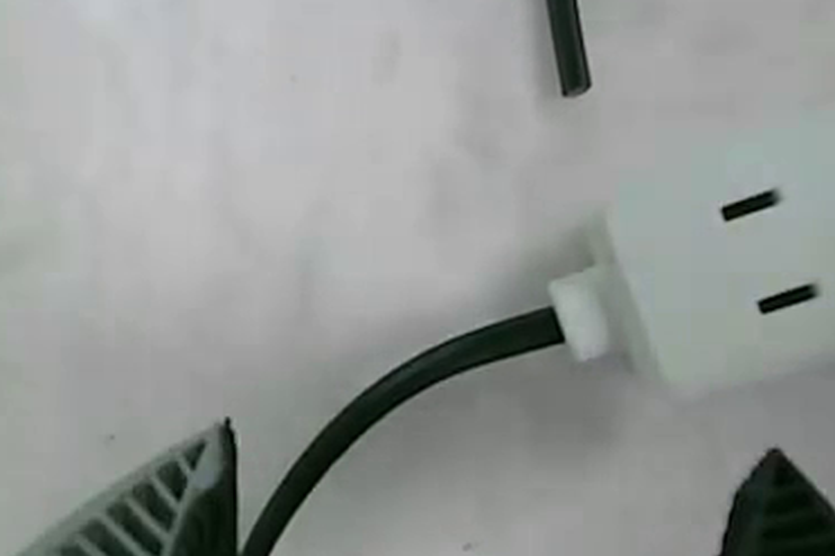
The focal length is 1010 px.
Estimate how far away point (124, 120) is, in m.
0.156
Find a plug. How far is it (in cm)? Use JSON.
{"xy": [813, 239], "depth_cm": 11.9}
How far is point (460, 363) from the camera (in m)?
0.139
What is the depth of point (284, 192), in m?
0.150
